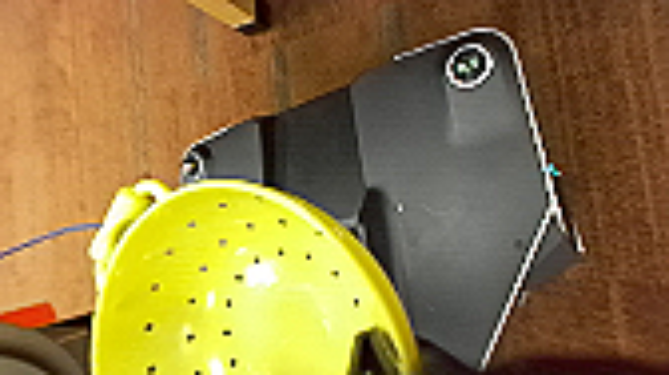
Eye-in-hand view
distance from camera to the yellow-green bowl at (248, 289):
15.8 centimetres
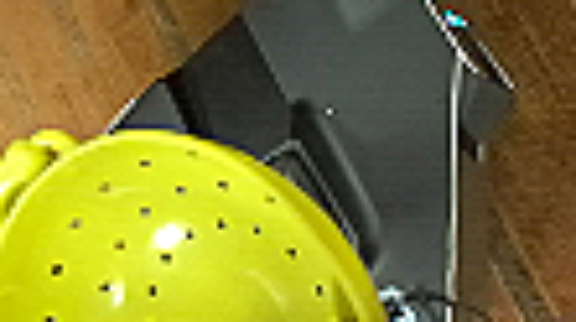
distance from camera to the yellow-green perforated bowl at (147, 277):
16.7 centimetres
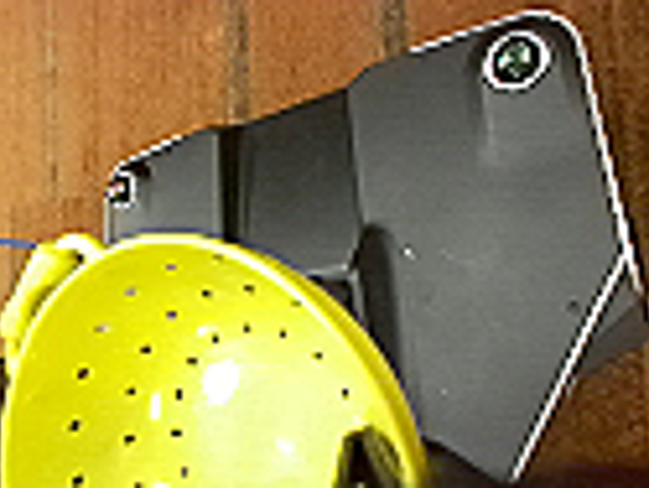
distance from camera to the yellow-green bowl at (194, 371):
15.9 centimetres
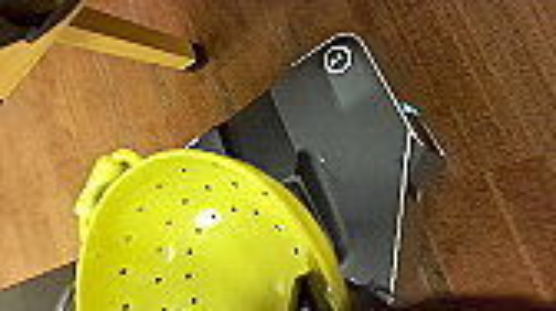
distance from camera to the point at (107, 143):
151.9 centimetres
